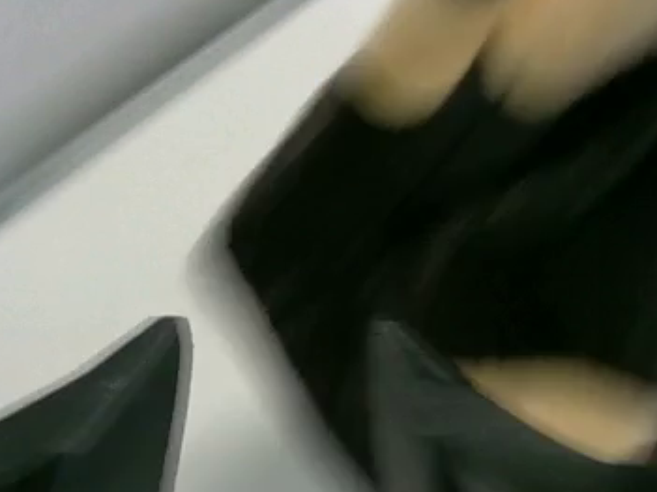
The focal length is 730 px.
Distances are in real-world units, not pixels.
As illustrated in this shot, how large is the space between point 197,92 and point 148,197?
0.369ft

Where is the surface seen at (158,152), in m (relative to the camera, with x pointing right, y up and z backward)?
(-0.149, 0.081, -0.634)

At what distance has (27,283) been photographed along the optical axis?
1.920ft

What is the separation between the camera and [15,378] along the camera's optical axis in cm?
55.3

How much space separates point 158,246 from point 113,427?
51.0 centimetres

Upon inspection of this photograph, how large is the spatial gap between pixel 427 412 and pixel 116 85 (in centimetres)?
60.4

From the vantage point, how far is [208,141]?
638mm

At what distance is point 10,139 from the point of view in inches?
23.21

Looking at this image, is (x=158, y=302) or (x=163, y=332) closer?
(x=163, y=332)

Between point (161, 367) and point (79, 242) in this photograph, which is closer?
point (161, 367)

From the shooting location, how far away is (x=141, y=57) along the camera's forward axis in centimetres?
64.2

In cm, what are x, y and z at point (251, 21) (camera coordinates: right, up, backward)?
(-7.3, 21.3, -69.3)

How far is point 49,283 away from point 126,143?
0.141 metres

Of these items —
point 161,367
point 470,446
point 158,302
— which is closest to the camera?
point 470,446

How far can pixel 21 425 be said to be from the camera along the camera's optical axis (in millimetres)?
89

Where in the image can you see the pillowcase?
[543, 206]

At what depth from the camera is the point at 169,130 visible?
2.110 feet

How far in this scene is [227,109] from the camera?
0.651m
